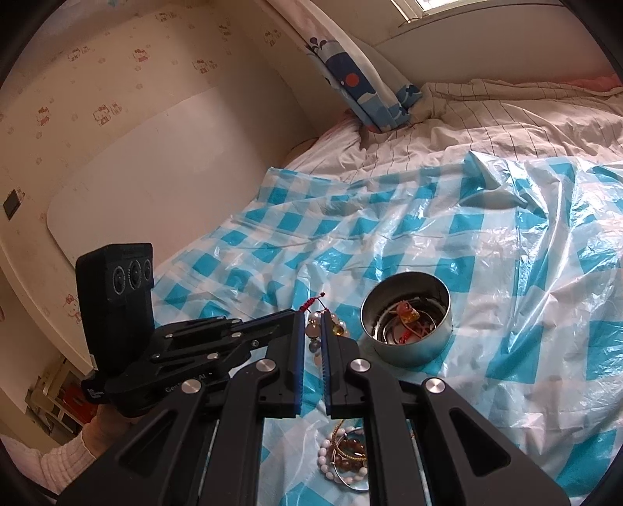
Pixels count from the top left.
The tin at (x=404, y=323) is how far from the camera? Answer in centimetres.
24.7 centimetres
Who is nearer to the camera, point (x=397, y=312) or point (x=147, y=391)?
point (x=147, y=391)
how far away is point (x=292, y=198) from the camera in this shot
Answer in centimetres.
67.9 centimetres
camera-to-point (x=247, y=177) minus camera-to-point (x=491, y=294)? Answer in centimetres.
75.9 centimetres
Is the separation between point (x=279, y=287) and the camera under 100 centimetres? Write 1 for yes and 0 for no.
1
